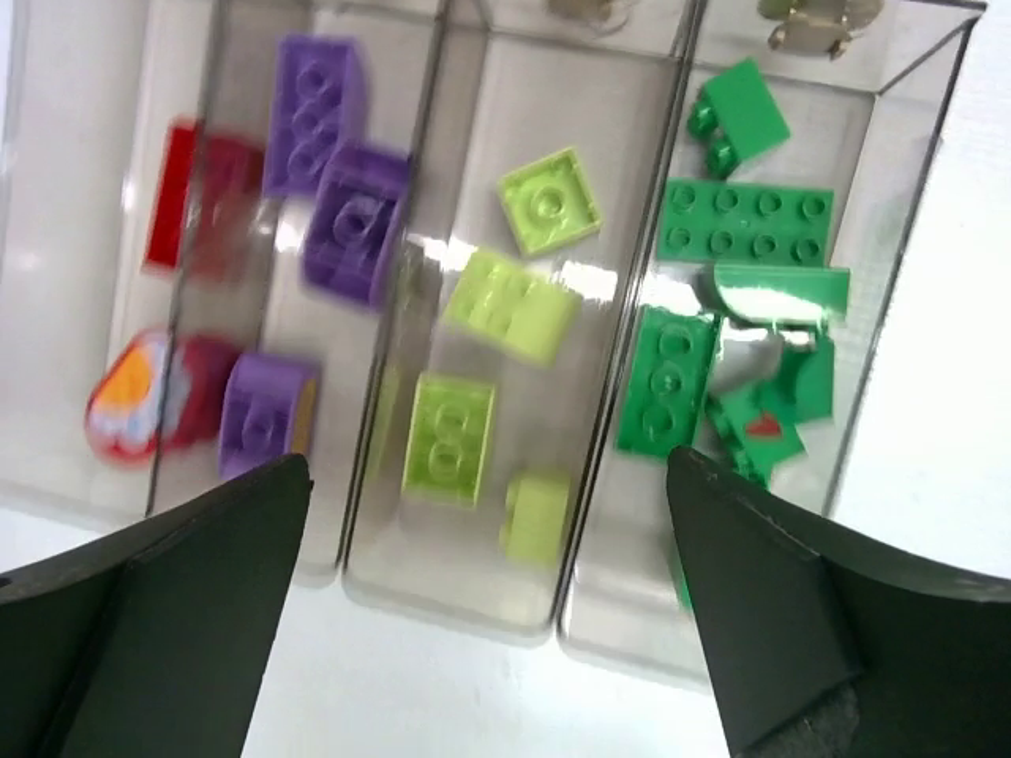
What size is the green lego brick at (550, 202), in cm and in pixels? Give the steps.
Real size ≈ 3.2 cm
Endpoints: (509, 219), (589, 187)
Apparent size = √((589 - 509)² + (219 - 187)²) = 86 px
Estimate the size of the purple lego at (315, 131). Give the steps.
Real size ≈ 6.2 cm
Endpoints: (308, 196), (327, 39)
Apparent size = √((327 - 308)² + (196 - 39)²) = 158 px
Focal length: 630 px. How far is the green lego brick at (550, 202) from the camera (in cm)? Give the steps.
Depth = focal length × real size / apparent size = 630 × 3.2 / 86 = 23.4 cm
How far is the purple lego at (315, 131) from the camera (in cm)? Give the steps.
Depth = focal length × real size / apparent size = 630 × 6.2 / 158 = 24.7 cm
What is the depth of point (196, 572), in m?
0.096
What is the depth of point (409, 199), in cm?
22.9
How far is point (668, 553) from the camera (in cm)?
26.9
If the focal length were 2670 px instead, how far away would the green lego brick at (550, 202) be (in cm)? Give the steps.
Depth = focal length × real size / apparent size = 2670 × 3.2 / 86 = 99.3 cm
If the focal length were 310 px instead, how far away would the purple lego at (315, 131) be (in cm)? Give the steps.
Depth = focal length × real size / apparent size = 310 × 6.2 / 158 = 12.2 cm
